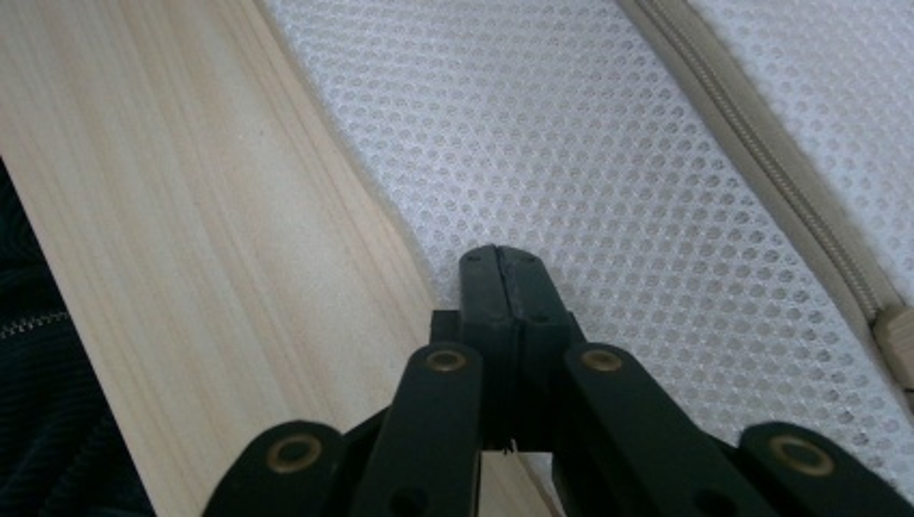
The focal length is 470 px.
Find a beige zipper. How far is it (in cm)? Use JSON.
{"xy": [757, 162], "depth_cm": 10.6}
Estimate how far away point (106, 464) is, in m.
0.149
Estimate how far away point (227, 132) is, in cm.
12.3
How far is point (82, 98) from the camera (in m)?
0.128
